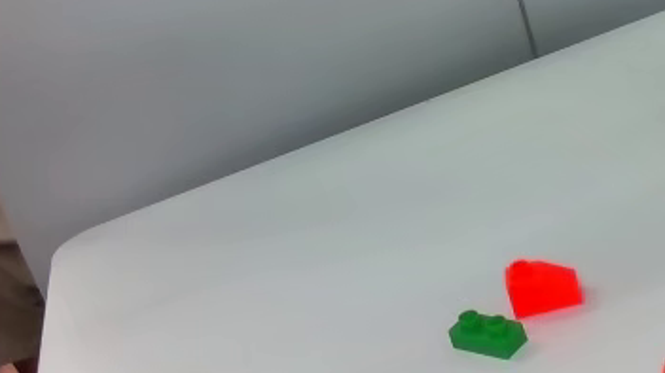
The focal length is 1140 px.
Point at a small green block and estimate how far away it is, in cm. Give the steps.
Location: (495, 336)
Opposite edges: (454, 327), (524, 342)
Apparent size = sqrt((524 - 454)**2 + (342 - 327)**2) = 72 px
Actual size ~ 3.4 cm
Depth = focal length * actual size / apparent size = 1140 * 3.4 / 72 = 53.8 cm
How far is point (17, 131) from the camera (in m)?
0.785
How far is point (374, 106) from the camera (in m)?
0.854
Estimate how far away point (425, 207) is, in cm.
66.7
